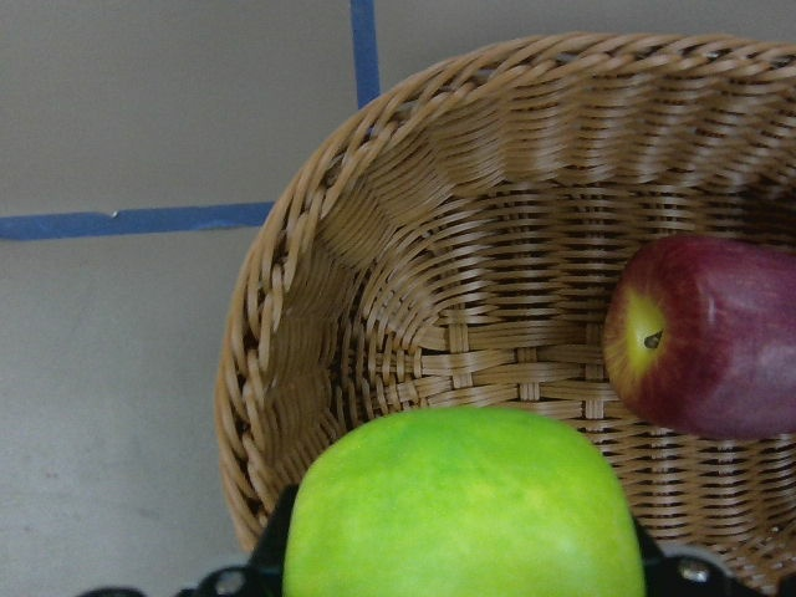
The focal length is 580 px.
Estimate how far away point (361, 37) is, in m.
0.239
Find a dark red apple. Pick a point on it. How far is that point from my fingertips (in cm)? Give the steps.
Where the fingertips would meet: pixel (443, 508), depth ≈ 16.0 cm
Dark red apple: pixel (700, 332), depth ≈ 18.6 cm
Forward = object depth - fingertip depth = 18.6 - 16.0 = 2.6 cm
Right of the fingertips ≈ 8.5 cm
Down from the fingertips ≈ -4.7 cm
Straight-line distance = sqrt(forward^2 + right^2 + down^2) = sqrt(2.6^2 + 8.5^2 + (-4.7)^2) = 10.1 cm
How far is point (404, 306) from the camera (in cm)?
23.5
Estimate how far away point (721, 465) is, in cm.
25.7
